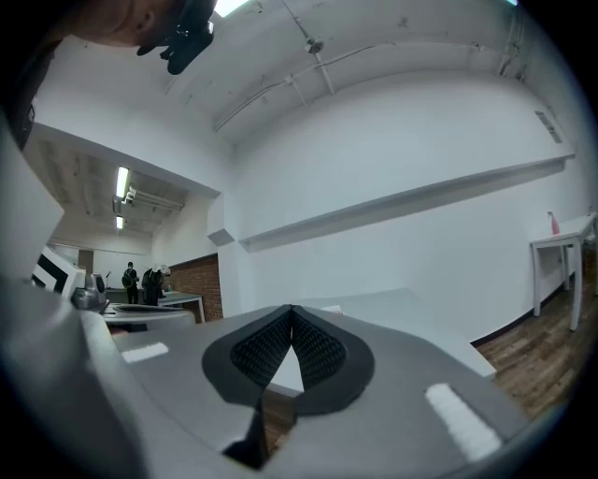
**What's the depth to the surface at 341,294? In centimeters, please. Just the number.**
121.7

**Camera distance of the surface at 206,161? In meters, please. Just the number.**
1.548

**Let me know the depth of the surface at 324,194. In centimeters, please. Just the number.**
124.8

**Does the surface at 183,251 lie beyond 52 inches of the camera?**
Yes

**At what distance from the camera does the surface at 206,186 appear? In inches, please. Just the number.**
60.4

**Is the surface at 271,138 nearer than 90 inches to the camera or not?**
Yes

